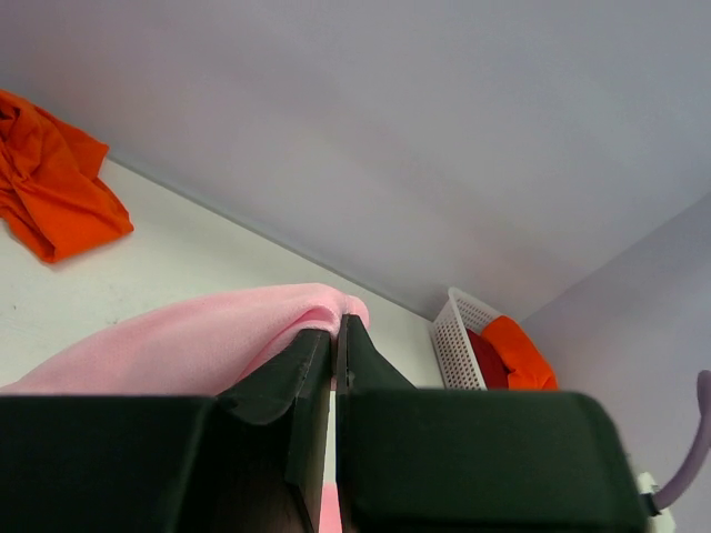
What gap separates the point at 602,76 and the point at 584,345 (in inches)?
21.42

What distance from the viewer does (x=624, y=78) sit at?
0.68 meters

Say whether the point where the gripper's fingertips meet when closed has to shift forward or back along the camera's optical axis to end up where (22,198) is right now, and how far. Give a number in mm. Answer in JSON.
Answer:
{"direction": "forward", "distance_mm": 327}

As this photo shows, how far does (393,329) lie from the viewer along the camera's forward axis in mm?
872

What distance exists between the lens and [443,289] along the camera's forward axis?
0.97 m

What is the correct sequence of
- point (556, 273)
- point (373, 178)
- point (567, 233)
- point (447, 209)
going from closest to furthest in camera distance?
point (373, 178)
point (447, 209)
point (567, 233)
point (556, 273)

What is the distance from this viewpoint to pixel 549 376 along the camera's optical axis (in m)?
0.88

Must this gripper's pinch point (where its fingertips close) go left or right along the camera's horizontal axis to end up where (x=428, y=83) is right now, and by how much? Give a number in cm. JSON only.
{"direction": "right", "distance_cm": 12.3}

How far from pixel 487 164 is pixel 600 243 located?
14.18 inches

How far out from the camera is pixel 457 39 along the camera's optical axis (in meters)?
0.62

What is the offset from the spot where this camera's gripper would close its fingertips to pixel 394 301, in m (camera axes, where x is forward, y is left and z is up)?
(0.822, -0.103, -0.046)

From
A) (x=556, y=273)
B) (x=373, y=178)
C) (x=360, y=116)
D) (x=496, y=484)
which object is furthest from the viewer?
(x=556, y=273)

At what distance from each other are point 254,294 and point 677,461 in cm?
87.1

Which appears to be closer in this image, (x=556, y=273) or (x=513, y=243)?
(x=513, y=243)

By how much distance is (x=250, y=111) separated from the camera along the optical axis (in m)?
0.66

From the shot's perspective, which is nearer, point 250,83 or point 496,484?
point 496,484

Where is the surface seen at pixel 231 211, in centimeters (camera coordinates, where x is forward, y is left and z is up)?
(77.7, 21.4, 11.0)

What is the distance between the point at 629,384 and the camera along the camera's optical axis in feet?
2.72

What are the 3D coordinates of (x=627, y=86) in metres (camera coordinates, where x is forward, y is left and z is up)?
(0.690, -0.444, 0.301)

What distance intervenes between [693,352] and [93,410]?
980mm

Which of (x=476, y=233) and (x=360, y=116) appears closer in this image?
(x=360, y=116)

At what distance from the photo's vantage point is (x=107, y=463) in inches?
1.22

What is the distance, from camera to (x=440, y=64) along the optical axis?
0.64 m

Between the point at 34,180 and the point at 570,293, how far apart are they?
103.3 cm

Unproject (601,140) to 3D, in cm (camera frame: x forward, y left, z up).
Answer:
(75.3, -43.9, 23.3)

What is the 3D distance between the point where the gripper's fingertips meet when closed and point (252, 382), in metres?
0.07

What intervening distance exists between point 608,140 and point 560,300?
0.41 meters
